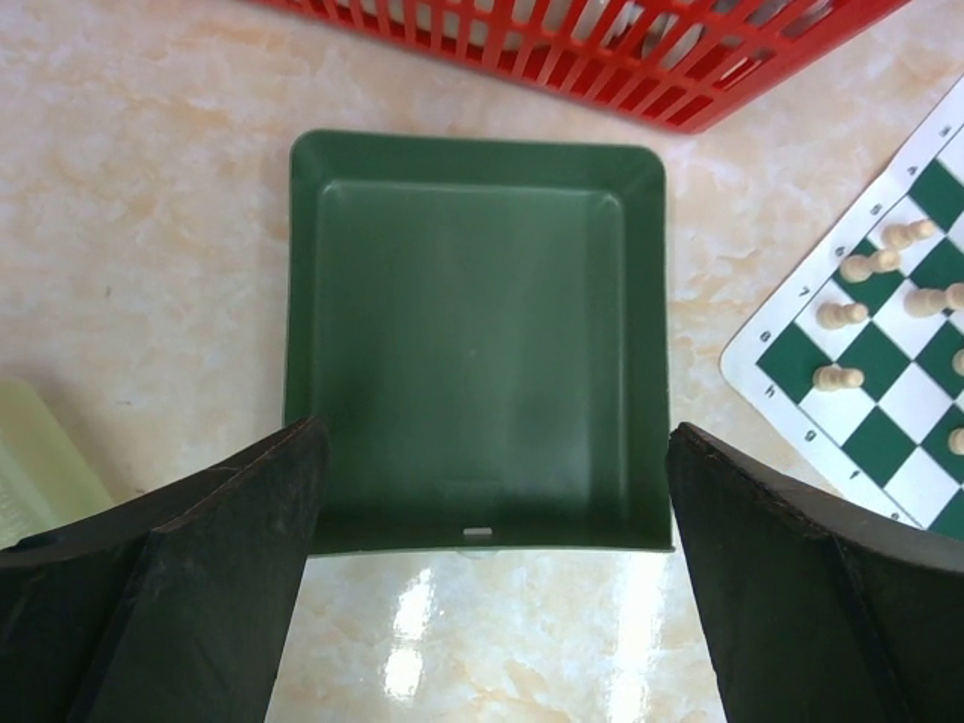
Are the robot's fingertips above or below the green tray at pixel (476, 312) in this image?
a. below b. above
a
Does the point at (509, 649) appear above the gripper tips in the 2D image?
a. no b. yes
a
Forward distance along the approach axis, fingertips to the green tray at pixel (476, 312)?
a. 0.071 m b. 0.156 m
b
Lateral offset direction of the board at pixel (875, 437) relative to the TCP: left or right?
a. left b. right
b
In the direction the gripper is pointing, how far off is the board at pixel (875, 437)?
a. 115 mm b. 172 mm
a
